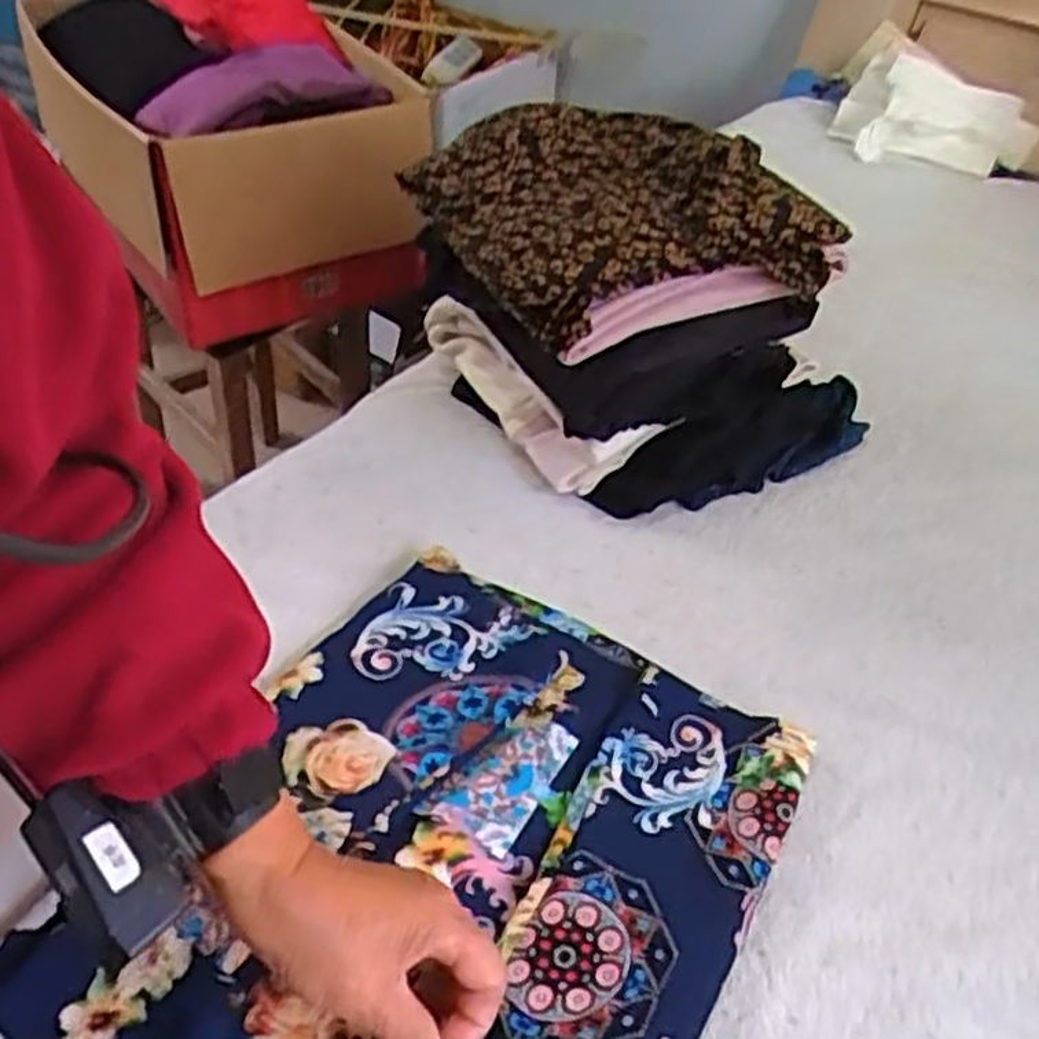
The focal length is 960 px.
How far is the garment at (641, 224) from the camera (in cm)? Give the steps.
Endpoints: (399, 173), (851, 233)
True size ~ 34.2 cm
Size in pixels = sqrt((851 - 399)**2 + (233 - 173)**2) = 456 px
Distance = focal length * true size / size in pixels = 960 * 34.2 / 456 = 72.0 cm
